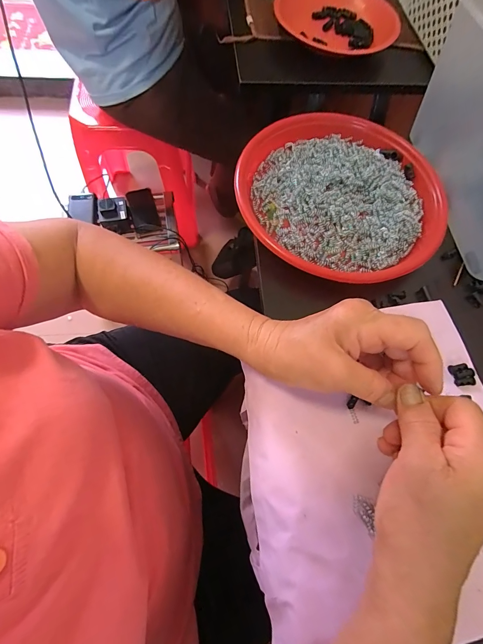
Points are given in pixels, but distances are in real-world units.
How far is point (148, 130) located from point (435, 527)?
908 mm

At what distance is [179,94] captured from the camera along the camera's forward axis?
0.696 m

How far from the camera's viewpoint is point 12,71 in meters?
1.412

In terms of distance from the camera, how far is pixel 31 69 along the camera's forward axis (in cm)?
139.9

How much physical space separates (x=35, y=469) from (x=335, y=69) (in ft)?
2.295

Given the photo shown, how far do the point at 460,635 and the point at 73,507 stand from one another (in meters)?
0.289

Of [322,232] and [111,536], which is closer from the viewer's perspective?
[111,536]

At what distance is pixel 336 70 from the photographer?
54.3 centimetres

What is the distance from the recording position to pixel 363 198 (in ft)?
1.209

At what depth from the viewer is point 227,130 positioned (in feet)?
2.447

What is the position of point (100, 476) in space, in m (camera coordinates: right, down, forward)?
(-0.098, 0.107, 0.214)

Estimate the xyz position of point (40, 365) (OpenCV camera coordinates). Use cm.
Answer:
(-14.2, 3.1, 21.8)

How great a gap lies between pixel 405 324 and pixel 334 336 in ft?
0.151

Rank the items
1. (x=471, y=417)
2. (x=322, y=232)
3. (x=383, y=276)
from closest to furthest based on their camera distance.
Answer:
(x=471, y=417) → (x=383, y=276) → (x=322, y=232)

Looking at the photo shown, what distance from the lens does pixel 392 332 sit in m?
0.204

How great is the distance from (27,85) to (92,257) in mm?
1752

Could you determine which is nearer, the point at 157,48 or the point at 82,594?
the point at 82,594

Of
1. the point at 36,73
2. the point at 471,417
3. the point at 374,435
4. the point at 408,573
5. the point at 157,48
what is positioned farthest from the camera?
the point at 36,73

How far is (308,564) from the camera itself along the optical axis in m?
0.232

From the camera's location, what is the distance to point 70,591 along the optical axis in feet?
0.573

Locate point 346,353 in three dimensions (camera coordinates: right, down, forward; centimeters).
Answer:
(7.1, 2.2, 21.0)

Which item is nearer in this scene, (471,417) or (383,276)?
(471,417)

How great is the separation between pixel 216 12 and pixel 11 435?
106.0 cm
